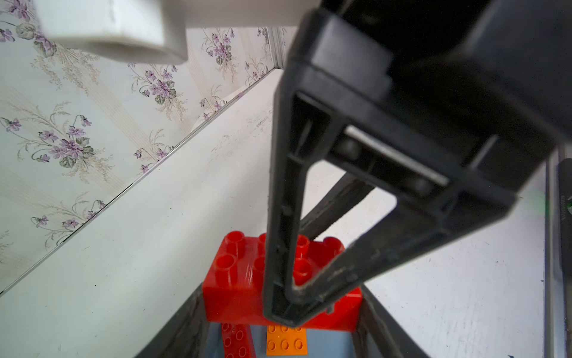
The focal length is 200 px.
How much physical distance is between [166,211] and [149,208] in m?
0.049

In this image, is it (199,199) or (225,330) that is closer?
(225,330)

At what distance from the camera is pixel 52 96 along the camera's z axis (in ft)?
1.248

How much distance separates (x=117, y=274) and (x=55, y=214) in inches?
8.78

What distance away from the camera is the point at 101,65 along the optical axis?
1.383 feet

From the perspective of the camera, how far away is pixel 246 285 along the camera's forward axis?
0.266 feet

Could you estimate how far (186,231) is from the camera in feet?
1.264

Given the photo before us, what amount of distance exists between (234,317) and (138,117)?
0.575m

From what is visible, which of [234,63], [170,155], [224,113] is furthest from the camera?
[234,63]

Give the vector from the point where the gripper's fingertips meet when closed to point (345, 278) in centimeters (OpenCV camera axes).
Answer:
(2.2, -1.7, -2.5)

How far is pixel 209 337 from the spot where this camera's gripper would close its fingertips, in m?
0.255

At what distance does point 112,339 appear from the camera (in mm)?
294

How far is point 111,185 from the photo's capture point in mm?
494

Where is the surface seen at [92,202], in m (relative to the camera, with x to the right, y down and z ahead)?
(-0.450, 0.059, 0.473)

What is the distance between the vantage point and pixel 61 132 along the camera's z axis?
405 millimetres

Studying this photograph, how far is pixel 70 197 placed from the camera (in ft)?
1.445

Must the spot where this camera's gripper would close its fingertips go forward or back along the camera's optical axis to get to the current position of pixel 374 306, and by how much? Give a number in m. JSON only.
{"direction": "back", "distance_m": 0.020}

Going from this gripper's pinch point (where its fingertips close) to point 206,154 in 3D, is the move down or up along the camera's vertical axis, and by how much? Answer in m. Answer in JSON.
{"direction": "up", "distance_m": 0.103}

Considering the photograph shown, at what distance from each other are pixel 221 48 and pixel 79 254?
60.4cm

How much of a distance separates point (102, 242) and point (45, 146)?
205 millimetres

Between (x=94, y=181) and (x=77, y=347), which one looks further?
(x=94, y=181)

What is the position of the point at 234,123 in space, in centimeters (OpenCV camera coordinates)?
(-13.9, -14.1, 57.9)

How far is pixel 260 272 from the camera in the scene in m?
0.083

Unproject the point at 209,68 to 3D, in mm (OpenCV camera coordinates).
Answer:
(-225, -310, 618)

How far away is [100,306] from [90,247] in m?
0.136

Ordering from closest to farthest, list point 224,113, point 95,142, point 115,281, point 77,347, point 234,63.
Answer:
1. point 77,347
2. point 115,281
3. point 95,142
4. point 224,113
5. point 234,63

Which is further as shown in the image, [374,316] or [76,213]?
[76,213]
